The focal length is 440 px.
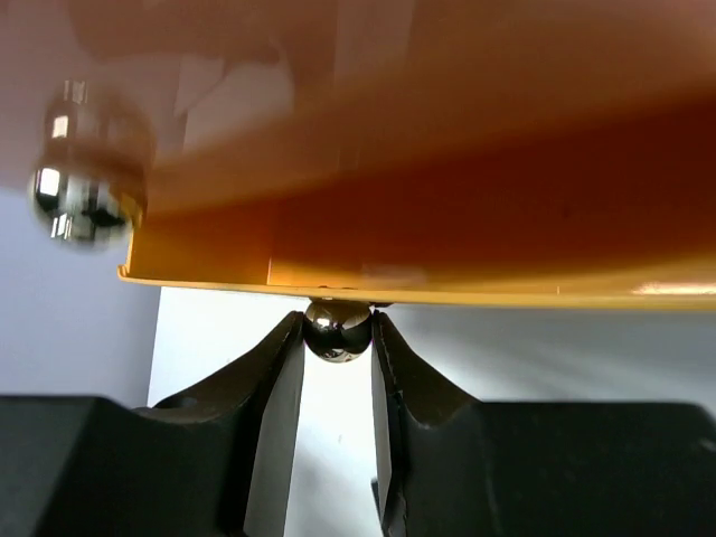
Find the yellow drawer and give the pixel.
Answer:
(470, 241)

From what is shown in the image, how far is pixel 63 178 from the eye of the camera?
0.095 meters

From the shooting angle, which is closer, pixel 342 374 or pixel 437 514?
pixel 437 514

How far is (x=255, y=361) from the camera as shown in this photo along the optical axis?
0.322ft

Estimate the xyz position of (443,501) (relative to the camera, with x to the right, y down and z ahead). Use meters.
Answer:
(0.009, 0.025, 0.048)

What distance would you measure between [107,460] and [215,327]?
510 millimetres

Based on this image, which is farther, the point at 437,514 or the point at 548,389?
the point at 548,389

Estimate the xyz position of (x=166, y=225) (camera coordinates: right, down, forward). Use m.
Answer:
(-0.089, -0.023, 0.202)

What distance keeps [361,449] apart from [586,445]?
0.312m

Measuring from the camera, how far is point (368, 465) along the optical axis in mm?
315

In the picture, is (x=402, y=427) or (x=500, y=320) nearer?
(x=402, y=427)

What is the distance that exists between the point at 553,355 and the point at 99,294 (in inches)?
26.18

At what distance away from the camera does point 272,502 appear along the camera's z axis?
8.8 cm

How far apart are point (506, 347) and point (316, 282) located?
0.365 feet

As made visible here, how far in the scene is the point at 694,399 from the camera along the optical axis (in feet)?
0.587

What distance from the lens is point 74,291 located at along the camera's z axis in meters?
0.644

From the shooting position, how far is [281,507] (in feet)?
0.325

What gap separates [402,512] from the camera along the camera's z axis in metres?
0.072
